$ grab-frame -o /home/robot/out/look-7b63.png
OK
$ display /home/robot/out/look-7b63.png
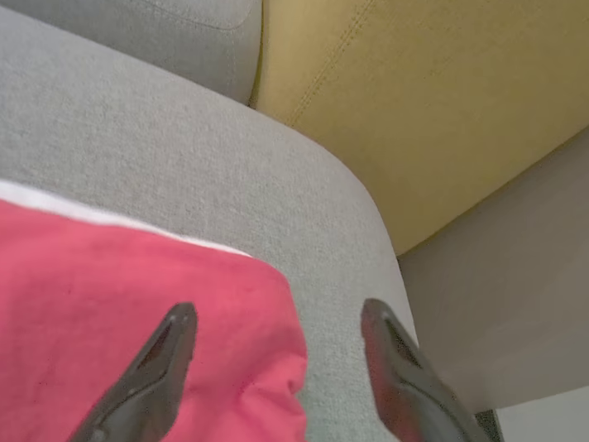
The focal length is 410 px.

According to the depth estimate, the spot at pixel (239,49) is 44.3 cm from the camera.
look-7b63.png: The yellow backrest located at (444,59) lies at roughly 37.4 cm from the camera.
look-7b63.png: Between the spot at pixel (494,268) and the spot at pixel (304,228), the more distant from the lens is the spot at pixel (494,268).
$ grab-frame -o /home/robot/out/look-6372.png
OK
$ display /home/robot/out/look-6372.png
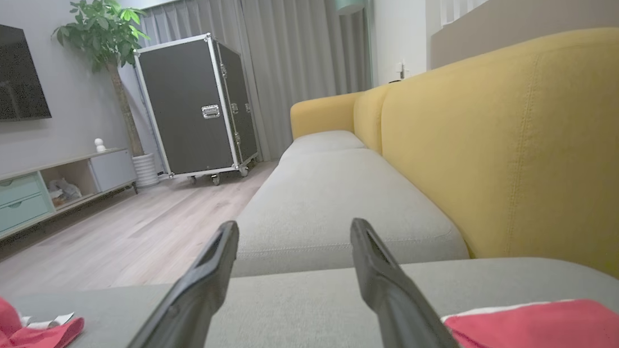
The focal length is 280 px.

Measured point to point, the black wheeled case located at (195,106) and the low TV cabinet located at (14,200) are 147.2 cm apart.
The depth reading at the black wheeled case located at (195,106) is 250.4 cm.
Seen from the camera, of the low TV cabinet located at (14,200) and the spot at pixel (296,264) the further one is the low TV cabinet located at (14,200).
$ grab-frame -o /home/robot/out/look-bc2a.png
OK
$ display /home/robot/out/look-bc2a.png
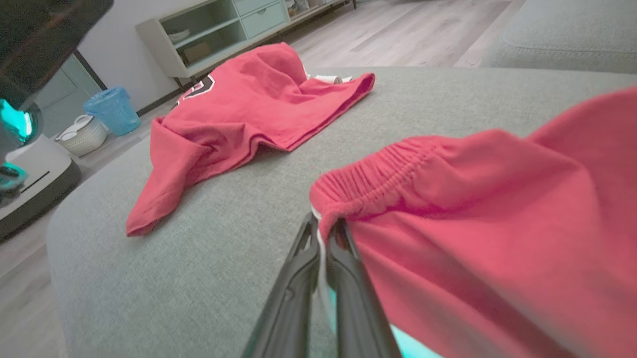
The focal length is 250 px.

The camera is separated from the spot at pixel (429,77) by 29.0 cm.
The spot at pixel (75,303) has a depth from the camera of 19.3 cm.
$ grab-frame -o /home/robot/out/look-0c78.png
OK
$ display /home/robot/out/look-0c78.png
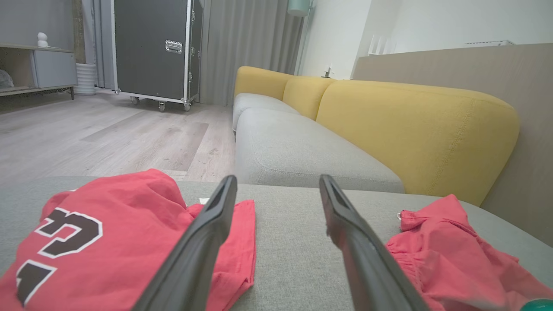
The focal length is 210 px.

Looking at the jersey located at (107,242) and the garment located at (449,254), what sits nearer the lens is the jersey.
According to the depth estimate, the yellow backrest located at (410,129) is 80.2 cm from the camera.
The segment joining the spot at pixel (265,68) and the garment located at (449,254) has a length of 356.7 cm.
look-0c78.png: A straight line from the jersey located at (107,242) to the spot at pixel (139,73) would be 254.5 cm long.
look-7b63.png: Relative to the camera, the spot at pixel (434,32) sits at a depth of 35.9 cm.
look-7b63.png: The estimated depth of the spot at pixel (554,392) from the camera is 60.8 cm.
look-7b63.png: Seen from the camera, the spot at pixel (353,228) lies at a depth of 29.9 cm.
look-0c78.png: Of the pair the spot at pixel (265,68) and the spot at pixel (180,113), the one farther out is the spot at pixel (265,68).
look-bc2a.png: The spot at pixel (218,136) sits 24.3 cm from the camera.
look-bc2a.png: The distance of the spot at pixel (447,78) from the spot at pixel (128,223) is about 34.4 cm.
